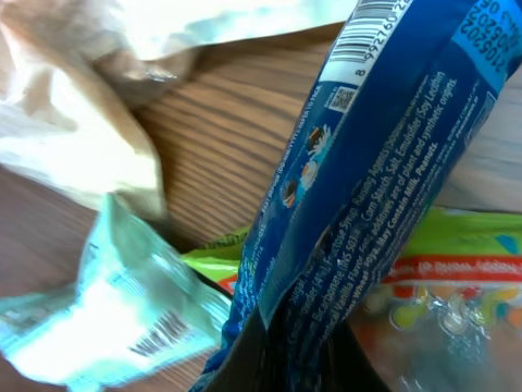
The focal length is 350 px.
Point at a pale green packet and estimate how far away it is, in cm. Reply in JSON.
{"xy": [86, 338], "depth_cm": 14.1}
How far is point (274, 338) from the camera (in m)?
0.07
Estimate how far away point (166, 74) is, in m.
0.16
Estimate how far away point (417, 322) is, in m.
0.14
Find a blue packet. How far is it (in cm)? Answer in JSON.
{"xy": [426, 54], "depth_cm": 7.7}
